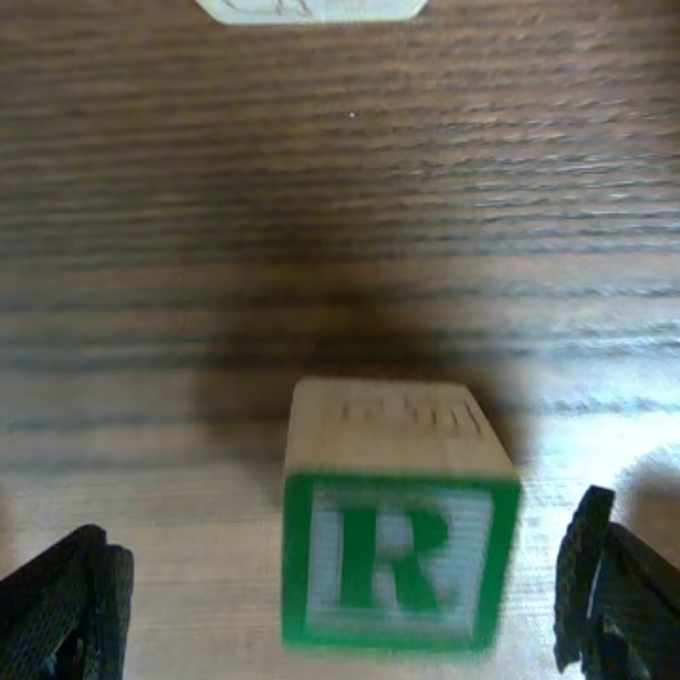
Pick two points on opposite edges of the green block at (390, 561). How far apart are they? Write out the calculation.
Physical size ≈ 3.0 cm
Edge pixels: (284, 559), (507, 565)
Size in pixels = √((507 - 284)² + (565 - 559)²) = 223 px
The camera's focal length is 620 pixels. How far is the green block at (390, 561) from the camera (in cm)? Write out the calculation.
Depth = focal length · physical size / size in pixels = 620 · 3.0 / 223 = 8.3 cm
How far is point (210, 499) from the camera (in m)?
0.11
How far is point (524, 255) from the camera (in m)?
0.10
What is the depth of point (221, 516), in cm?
11.5
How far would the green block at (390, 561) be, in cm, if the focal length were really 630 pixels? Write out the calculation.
Depth = focal length · physical size / size in pixels = 630 · 3.0 / 223 = 8.5 cm
